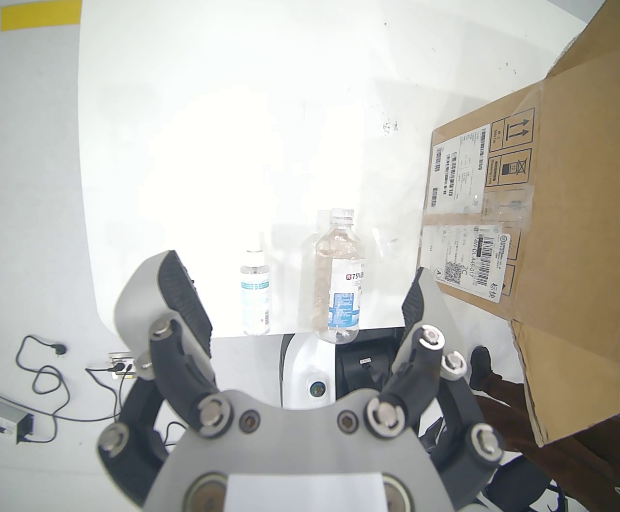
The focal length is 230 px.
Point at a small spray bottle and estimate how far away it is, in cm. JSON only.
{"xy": [255, 272], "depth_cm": 30.1}
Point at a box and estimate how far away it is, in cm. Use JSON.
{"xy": [521, 223], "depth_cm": 21.6}
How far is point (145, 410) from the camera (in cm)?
7.4
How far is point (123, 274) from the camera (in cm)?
30.4
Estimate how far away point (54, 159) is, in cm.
74.2
